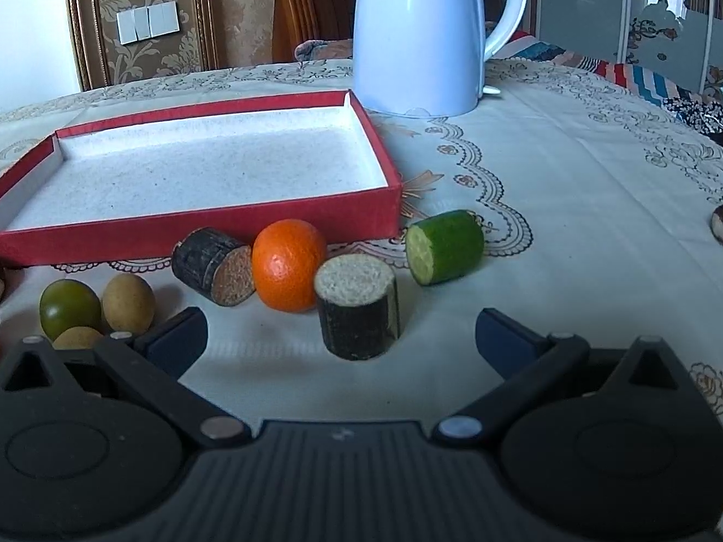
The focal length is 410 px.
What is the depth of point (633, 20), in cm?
243.7
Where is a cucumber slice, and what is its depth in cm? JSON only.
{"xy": [443, 244], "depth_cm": 19.2}
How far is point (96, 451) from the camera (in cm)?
4.4
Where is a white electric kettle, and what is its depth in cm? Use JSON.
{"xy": [422, 50], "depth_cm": 39.9}
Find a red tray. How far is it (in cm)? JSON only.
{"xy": [115, 188], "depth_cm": 30.7}
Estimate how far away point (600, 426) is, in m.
0.049
